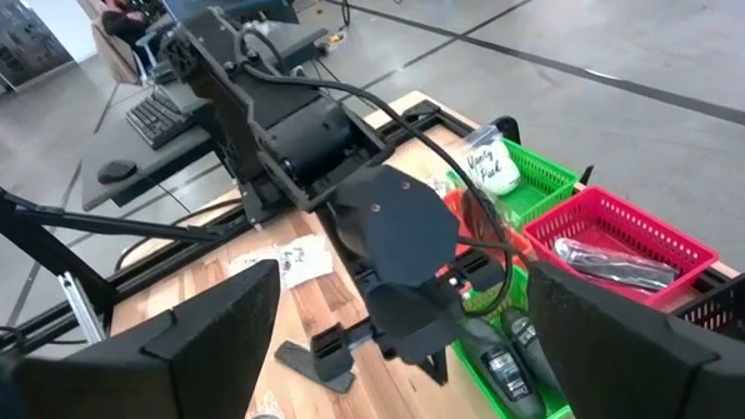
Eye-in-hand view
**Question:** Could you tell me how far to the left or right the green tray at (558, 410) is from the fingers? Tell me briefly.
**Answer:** Taken left-right from the claw, the green tray at (558, 410) is located 17 cm right.

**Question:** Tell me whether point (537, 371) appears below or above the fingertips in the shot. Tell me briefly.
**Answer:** In the shot, point (537, 371) is below the fingertips.

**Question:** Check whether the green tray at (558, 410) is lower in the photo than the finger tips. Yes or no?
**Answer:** Yes.

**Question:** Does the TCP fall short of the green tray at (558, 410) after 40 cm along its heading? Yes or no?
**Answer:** No

